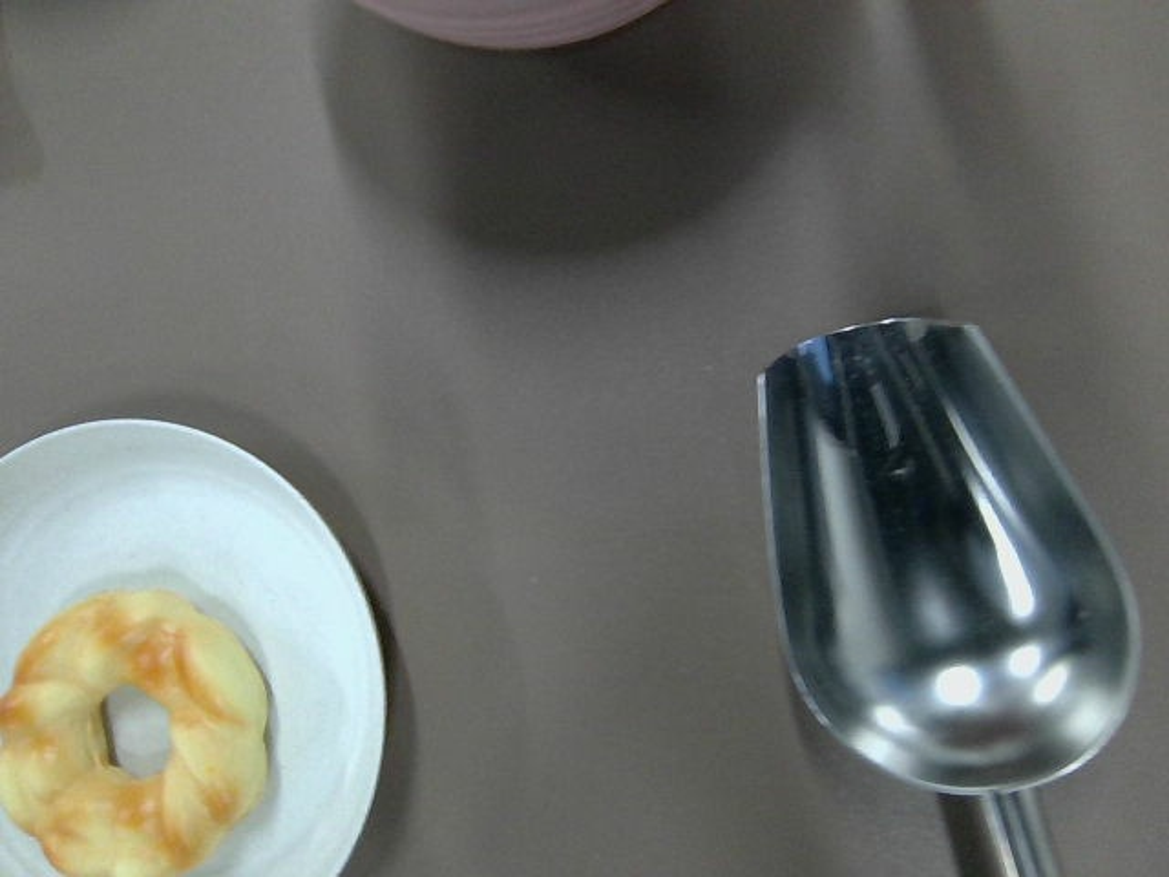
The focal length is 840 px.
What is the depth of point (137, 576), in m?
0.34
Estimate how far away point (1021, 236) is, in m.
0.30
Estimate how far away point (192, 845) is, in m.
0.30
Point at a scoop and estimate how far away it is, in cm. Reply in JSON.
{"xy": [956, 594], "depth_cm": 26.7}
